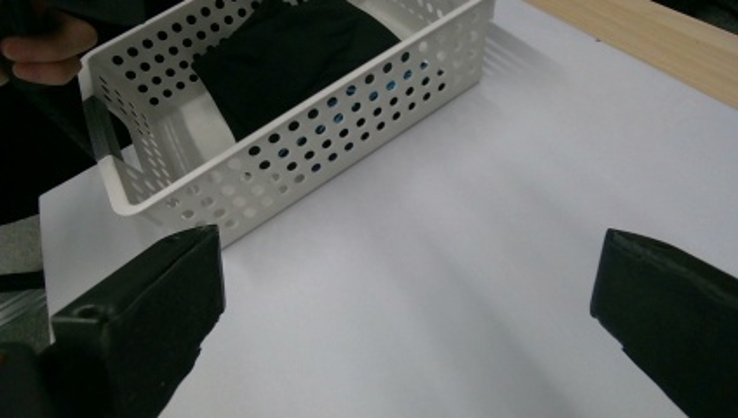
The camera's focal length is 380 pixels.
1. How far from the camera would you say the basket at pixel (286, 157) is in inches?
About 10.2 in.
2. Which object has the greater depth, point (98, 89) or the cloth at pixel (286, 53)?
The cloth at pixel (286, 53).
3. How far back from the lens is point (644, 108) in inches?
About 10.8 in.
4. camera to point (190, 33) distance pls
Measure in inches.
About 13.8 in.
